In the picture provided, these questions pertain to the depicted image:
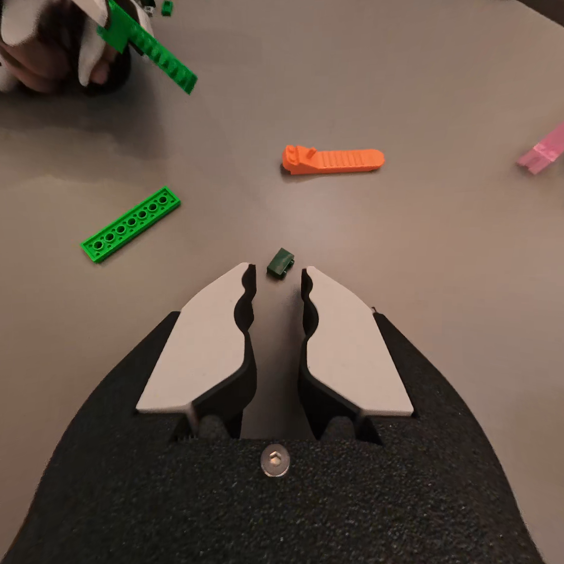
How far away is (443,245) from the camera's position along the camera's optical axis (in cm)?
16.9

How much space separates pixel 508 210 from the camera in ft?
0.590

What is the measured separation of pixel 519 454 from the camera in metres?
0.131

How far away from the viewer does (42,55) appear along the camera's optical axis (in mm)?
165

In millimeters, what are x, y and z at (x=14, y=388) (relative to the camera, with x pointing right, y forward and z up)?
(-143, 130, -57)

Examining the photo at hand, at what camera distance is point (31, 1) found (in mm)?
126

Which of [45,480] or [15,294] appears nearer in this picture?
[45,480]

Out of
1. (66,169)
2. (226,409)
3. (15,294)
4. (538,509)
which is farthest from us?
(66,169)

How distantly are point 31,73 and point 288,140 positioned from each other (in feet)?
0.598

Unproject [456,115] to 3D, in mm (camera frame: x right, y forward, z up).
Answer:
(141, 208, 134)

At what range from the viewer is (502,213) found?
17.9cm

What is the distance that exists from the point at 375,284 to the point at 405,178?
0.285 ft

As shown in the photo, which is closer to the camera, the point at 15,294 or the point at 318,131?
the point at 15,294

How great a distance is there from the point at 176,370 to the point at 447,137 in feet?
0.808

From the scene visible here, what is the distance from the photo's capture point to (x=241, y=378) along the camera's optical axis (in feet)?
0.226

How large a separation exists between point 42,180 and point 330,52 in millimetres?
252

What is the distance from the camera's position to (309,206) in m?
0.175

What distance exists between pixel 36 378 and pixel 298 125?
23.6 centimetres

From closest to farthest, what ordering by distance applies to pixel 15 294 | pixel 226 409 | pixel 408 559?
pixel 408 559
pixel 226 409
pixel 15 294

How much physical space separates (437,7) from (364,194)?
23.8cm

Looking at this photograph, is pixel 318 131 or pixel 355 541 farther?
pixel 318 131

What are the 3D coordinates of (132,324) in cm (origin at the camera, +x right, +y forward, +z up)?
(-8.7, 14.4, -2.5)

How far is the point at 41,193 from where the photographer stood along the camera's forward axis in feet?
0.553
